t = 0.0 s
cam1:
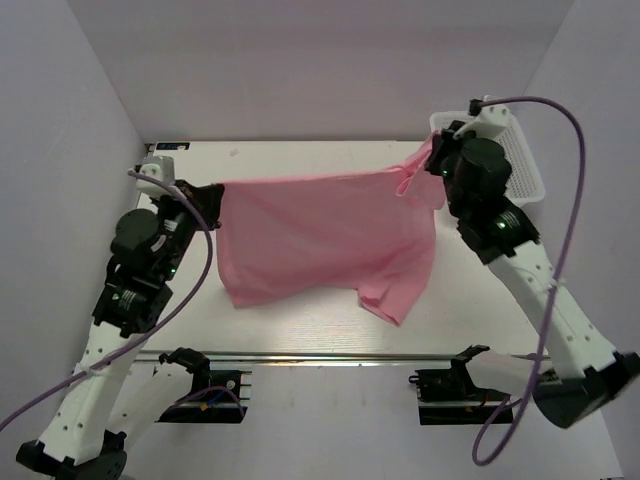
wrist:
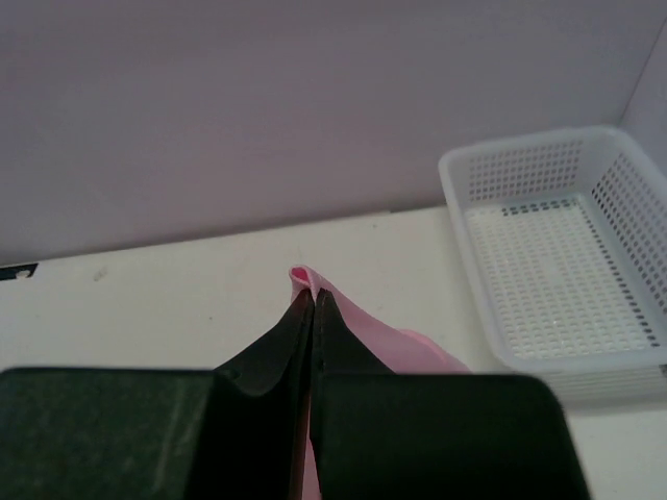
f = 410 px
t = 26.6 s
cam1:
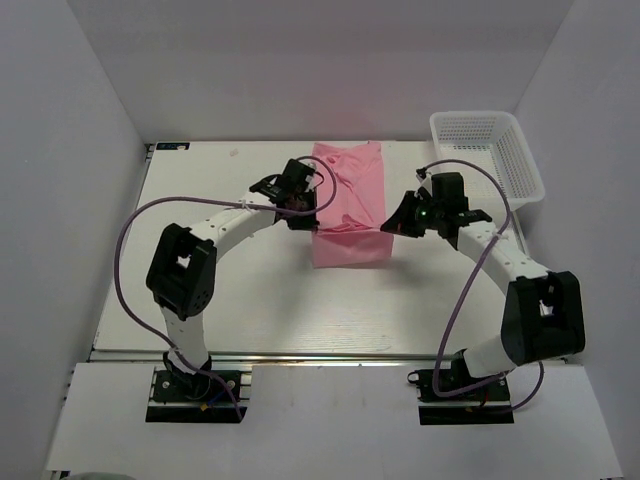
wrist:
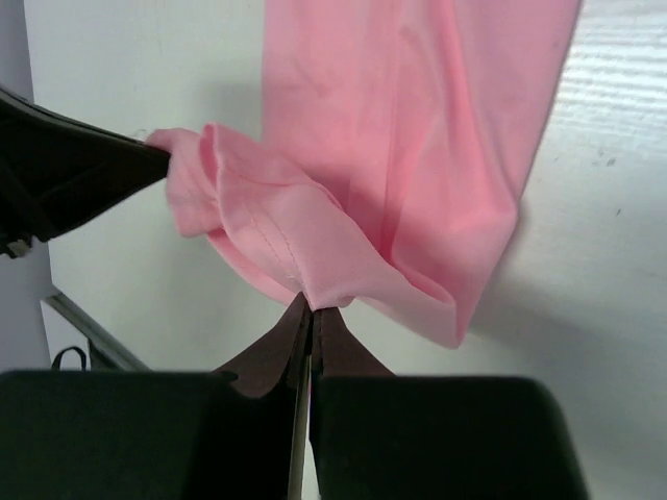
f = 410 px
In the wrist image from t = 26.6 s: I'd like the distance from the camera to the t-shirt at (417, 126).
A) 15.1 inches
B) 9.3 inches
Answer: B
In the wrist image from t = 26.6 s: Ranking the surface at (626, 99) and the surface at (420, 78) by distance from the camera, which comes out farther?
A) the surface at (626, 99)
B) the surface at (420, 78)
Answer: B
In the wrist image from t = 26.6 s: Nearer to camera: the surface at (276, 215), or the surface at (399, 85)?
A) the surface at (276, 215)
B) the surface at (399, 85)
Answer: A
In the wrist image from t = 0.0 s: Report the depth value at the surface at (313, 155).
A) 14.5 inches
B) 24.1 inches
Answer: B
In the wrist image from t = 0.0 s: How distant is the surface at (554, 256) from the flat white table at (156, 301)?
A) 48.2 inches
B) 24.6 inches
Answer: B
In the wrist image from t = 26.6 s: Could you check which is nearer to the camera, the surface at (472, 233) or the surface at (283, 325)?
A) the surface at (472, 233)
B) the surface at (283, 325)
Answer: B
